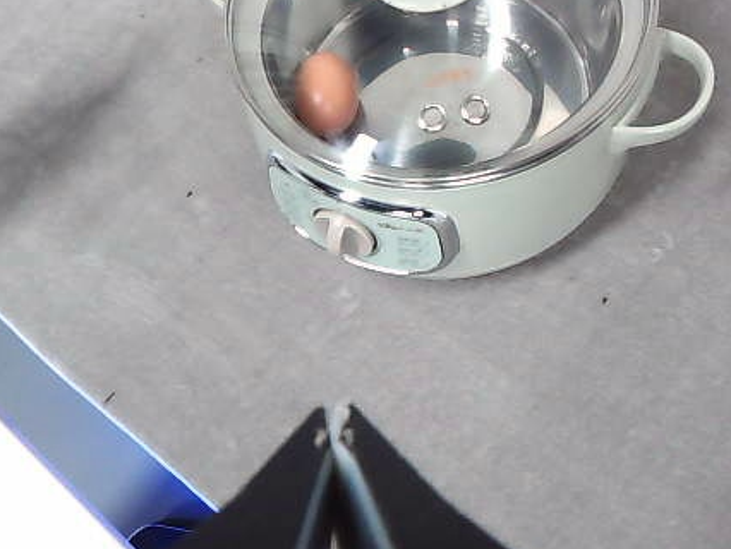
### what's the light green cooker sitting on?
a grey surface

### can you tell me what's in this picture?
a pale green electric pot with a brown egg inside sits on a grey surface, with the dark tips of a gripper at the bottom.

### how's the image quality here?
it's brightly lit but a bit soft, with the gripper out of focus up close.

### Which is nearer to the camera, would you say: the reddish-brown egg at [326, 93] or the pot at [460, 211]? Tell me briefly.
Closer: the pot

